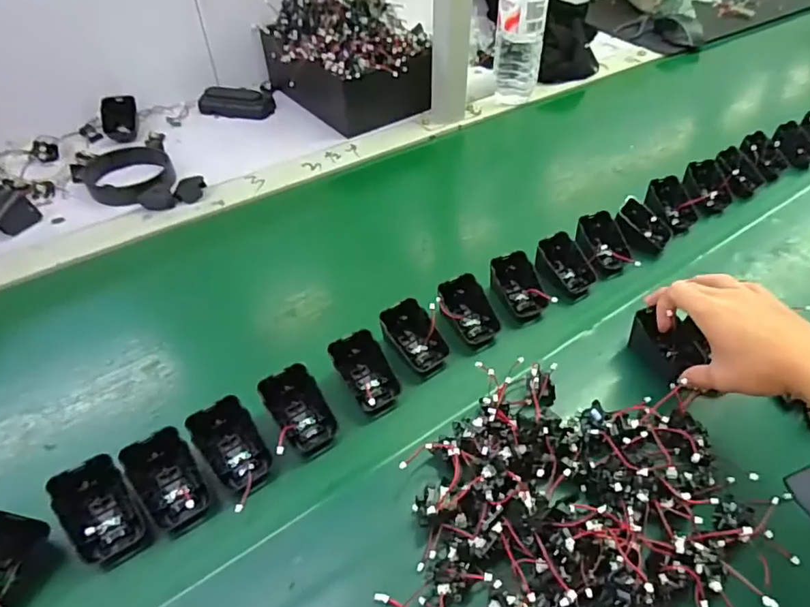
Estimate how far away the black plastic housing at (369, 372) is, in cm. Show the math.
Opposite edges: (347, 336), (385, 411)
Real span ~ 7.5 cm
Span in the image = sqrt((385 - 347)**2 + (411 - 336)**2) = 84 px
Focal length ~ 550 px
Distance = focal length * real span / span in the image = 550 * 7.5 / 84 = 49.1 cm
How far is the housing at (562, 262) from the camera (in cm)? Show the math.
Opposite edges: (545, 238), (582, 298)
Real span ~ 7.6 cm
Span in the image = sqrt((582 - 545)**2 + (298 - 238)**2) = 70 px
Distance = focal length * real span / span in the image = 550 * 7.6 / 70 = 59.7 cm
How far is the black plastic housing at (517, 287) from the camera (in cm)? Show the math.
Opposite edges: (501, 256), (535, 319)
Real span ~ 7.5 cm
Span in the image = sqrt((535 - 501)**2 + (319 - 256)**2) = 72 px
Distance = focal length * real span / span in the image = 550 * 7.5 / 72 = 57.3 cm
